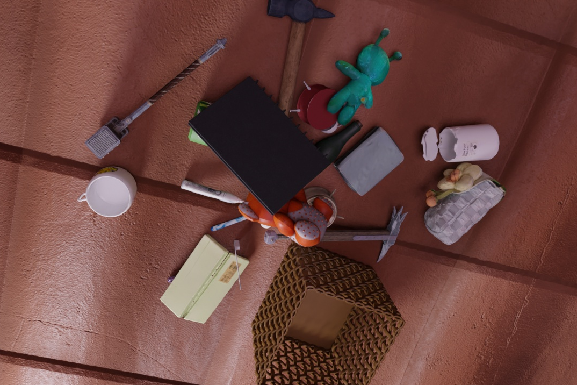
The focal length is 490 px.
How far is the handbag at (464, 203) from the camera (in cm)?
105.7
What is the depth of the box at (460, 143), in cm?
103.2
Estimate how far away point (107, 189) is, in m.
0.977
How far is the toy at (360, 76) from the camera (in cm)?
96.0
